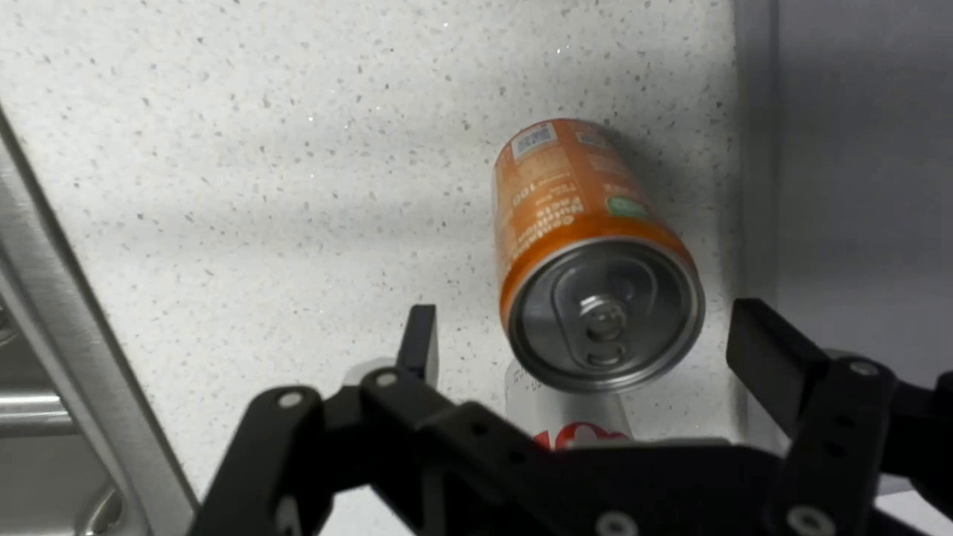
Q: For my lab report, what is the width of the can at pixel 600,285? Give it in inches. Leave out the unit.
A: 1.8
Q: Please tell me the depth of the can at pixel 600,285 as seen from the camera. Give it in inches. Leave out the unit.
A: 5.7
